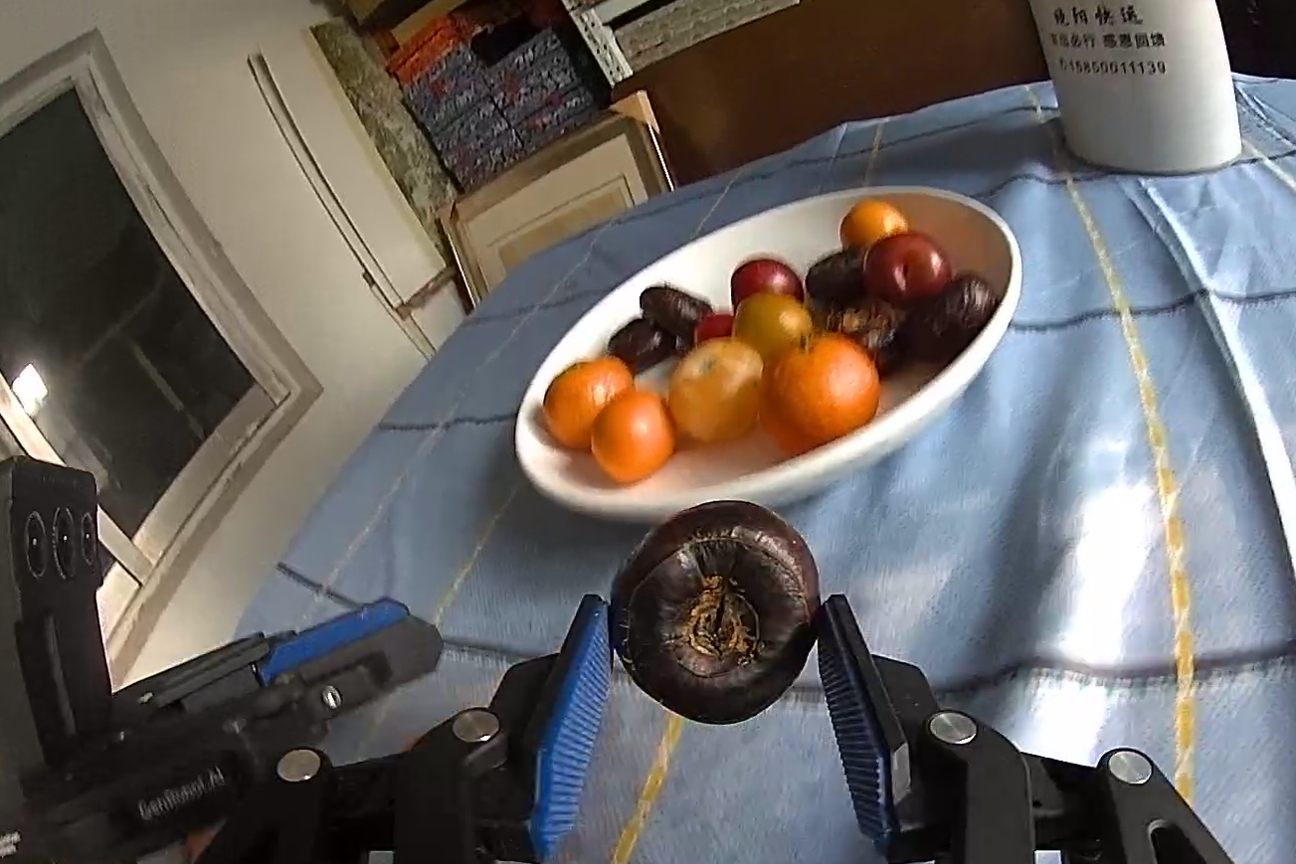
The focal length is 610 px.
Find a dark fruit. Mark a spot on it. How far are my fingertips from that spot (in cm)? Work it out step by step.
Where the fingertips would meet: pixel (723, 625), depth ≈ 12.9 cm
Dark fruit: pixel (715, 603), depth ≈ 11.9 cm
Forward = object depth - fingertip depth = 11.9 - 12.9 = -1.0 cm
Right of the fingertips ≈ -0.2 cm
Down from the fingertips ≈ -0.8 cm
Distance = √(forward² + right² + down²) = √((-1.0)² + (-0.2)² + (-0.8)²) = 1.3 cm
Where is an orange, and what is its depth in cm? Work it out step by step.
Position in the image: (594, 383)
Edge pixels: (553, 435), (611, 357)
Apparent size = √((611 - 553)² + (435 - 357)²) = 97 px
Real size ≈ 4.7 cm
Depth = focal length × real size / apparent size = 610 × 4.7 / 97 = 29.6 cm
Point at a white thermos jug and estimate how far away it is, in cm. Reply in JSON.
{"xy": [1113, 1], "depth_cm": 22.5}
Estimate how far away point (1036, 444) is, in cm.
19.7
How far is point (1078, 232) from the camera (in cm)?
27.9
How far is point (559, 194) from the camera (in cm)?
126.7
